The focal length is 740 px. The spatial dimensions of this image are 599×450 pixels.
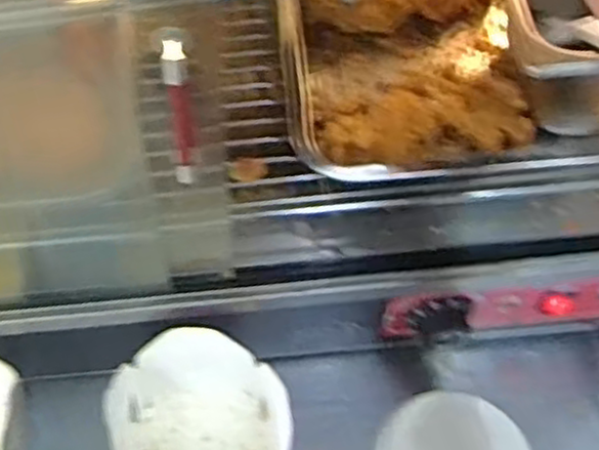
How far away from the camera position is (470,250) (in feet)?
2.055

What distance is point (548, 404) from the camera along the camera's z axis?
2.355ft

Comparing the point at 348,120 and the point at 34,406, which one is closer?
the point at 348,120

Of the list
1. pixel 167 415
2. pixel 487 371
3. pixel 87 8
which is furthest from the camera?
pixel 487 371

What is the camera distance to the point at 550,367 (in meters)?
0.710

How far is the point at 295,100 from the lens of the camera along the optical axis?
565 mm

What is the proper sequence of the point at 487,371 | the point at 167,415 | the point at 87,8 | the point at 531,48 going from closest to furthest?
the point at 87,8, the point at 531,48, the point at 167,415, the point at 487,371

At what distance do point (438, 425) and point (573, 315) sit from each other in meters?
0.146

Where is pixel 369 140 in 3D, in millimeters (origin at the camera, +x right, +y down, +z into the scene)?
(48, -61, 543)

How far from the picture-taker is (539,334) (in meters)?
0.701

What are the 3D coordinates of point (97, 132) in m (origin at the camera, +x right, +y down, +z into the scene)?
(-0.155, -0.071, 0.552)

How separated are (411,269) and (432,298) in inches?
1.18

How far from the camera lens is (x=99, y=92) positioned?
546 millimetres

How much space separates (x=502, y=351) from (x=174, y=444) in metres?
0.307

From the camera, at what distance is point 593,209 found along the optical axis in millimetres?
624

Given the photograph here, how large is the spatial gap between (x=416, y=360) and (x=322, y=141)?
0.886ft

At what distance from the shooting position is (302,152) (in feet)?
1.789

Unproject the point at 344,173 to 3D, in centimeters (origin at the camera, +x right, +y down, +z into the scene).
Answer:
(3.0, -3.7, 53.5)

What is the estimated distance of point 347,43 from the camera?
66.9 cm

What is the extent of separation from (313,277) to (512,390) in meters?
0.235

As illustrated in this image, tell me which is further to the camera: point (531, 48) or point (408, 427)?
point (408, 427)

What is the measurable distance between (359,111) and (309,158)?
0.054 m

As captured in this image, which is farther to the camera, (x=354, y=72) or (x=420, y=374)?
(x=420, y=374)
